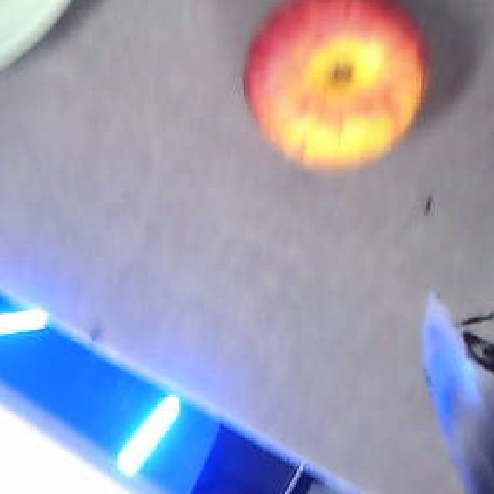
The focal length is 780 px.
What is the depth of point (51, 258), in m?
0.382
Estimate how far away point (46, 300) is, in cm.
38.3
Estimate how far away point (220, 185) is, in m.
0.363
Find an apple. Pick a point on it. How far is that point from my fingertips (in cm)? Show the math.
Where the fingertips would meet: pixel (161, 336), depth ≈ 13.4 cm
Apple: pixel (334, 73), depth ≈ 29.0 cm
Forward = object depth - fingertip depth = 29.0 - 13.4 = 15.6 cm
Right of the fingertips ≈ 6.4 cm
Down from the fingertips ≈ -6.7 cm
Distance = √(forward² + right² + down²) = √(15.6² + 6.4² + (-6.7)²) = 18.1 cm
